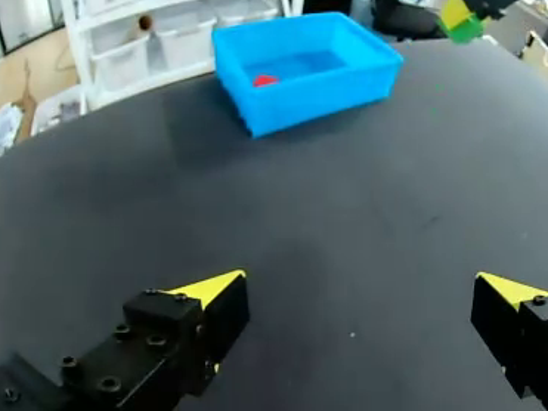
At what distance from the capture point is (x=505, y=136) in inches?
15.23

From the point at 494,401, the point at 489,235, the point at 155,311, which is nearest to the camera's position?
the point at 155,311

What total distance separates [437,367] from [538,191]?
0.995 feet

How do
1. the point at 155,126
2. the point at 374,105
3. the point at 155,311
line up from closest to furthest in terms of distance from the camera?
the point at 155,311, the point at 155,126, the point at 374,105

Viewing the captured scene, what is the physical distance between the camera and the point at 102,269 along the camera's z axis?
0.901 feet

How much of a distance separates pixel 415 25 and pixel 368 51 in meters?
1.21

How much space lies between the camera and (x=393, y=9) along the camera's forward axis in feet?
4.21

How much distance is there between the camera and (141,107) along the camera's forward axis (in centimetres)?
40.3

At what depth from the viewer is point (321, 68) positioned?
1.510 feet

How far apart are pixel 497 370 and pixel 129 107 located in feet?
1.77

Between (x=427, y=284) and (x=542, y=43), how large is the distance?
1745mm

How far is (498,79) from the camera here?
1.626ft

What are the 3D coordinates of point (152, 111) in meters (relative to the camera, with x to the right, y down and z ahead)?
(-0.175, -0.120, 0.398)

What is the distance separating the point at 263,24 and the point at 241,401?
1.517ft

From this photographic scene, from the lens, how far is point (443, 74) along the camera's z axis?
0.48 meters

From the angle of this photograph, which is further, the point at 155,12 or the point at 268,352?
the point at 155,12

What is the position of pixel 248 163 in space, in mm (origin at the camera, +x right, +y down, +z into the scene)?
(-29, -46, 349)

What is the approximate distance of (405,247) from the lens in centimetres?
28.9

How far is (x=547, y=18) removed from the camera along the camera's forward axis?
1265 millimetres

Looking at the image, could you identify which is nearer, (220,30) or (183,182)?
(183,182)

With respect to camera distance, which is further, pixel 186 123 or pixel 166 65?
pixel 166 65

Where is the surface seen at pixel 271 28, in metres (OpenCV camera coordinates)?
(-0.017, -0.262, 0.420)

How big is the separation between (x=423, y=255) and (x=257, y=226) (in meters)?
0.17
